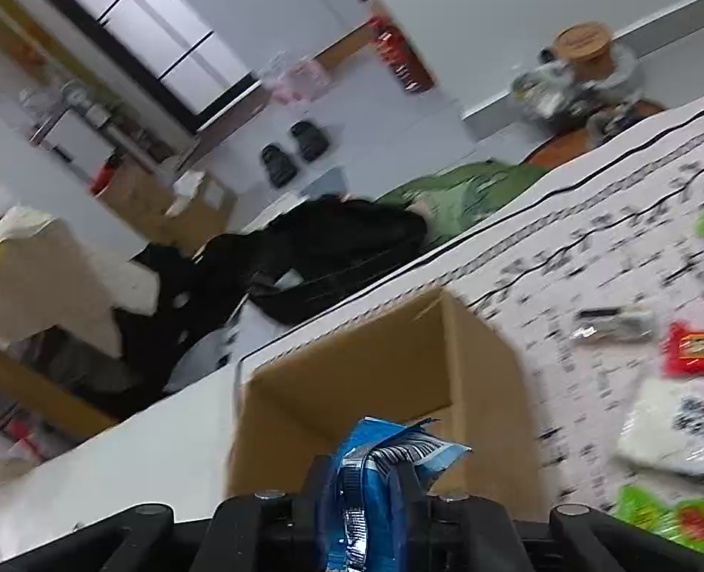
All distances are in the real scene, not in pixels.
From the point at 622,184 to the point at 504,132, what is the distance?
100.2 cm

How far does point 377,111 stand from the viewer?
5.902 feet

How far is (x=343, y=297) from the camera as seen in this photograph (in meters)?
1.047

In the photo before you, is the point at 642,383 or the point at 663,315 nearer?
the point at 642,383

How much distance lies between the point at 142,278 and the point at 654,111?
112.8 cm

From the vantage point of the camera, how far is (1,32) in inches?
95.44

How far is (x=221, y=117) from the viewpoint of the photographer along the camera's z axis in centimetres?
304.7

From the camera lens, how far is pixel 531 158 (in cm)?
117.2

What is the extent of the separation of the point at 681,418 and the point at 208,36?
3.038 m

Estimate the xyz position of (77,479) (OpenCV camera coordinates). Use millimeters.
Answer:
(-364, 246, 631)

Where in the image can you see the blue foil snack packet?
(379, 485)

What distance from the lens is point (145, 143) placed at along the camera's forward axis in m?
2.965

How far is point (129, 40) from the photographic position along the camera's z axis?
272.1cm

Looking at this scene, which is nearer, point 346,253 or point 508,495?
point 508,495

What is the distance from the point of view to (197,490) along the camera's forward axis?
46.9 centimetres

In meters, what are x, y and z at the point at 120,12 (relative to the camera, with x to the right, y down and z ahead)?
(-1.274, -1.534, 2.602)

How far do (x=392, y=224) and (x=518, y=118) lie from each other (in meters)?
0.458

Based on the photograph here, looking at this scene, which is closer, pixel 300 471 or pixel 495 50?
pixel 300 471
